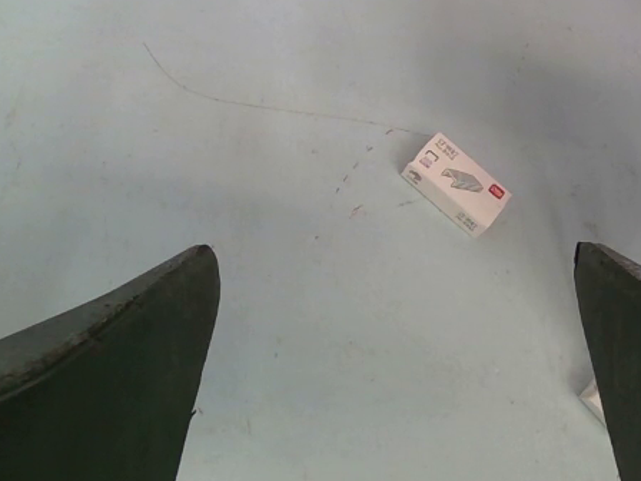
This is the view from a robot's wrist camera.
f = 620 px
Left or right: which way must the jaws travel to line up with the small white labelled box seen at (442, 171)?
(1) left
(2) right
(2) right
What's the along-axis gap between the gripper tips and the small white labelled box?
(1) 13.6 centimetres
(2) 26.5 centimetres
(3) 7.0 centimetres
(1) 13.6 centimetres
